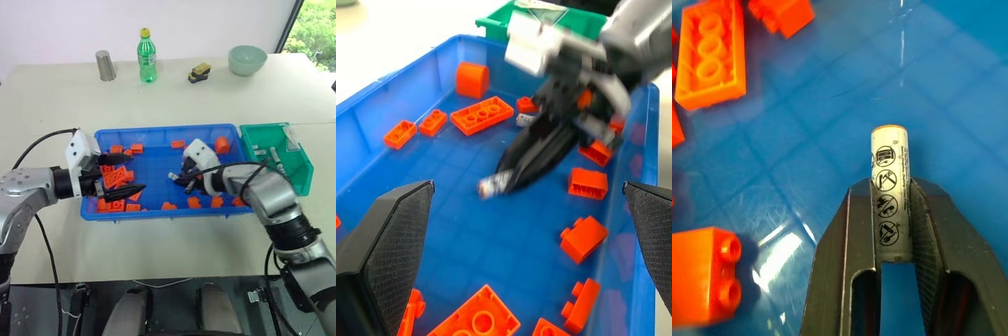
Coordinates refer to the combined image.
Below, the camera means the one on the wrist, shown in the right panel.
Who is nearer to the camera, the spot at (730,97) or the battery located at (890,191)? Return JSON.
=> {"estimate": "battery located at (890,191)"}
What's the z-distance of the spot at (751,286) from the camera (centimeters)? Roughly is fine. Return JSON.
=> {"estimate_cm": 11}
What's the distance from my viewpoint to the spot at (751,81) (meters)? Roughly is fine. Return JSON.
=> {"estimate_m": 0.15}
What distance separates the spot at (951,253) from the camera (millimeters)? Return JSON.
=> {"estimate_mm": 61}
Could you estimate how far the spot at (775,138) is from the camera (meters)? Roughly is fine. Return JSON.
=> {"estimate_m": 0.13}
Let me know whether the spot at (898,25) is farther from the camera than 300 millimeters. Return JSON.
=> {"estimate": false}
